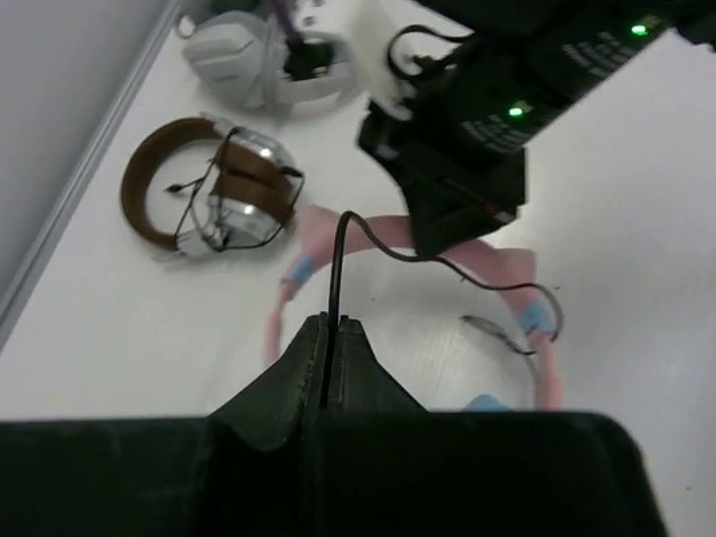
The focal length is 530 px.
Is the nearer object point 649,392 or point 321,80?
point 649,392

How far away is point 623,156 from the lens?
49.2 cm

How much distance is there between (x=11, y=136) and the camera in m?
0.545

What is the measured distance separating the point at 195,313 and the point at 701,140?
511mm

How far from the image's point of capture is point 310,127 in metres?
0.556

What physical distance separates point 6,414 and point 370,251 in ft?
1.313

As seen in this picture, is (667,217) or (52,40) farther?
(52,40)

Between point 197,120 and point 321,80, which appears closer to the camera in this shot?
point 321,80

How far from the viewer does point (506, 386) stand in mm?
451

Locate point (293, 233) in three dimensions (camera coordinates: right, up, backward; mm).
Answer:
(-65, 35, -525)

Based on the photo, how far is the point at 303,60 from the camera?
9.95 inches

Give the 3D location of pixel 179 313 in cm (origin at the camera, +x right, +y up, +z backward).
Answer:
(-17.8, -4.5, -52.2)

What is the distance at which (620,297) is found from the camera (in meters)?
0.456

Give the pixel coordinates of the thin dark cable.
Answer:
(337,263)

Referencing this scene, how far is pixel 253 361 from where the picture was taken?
49.5cm

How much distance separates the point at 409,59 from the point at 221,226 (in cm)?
26.5

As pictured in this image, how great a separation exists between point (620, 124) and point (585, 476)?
0.548 meters

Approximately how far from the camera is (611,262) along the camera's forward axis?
0.466 metres
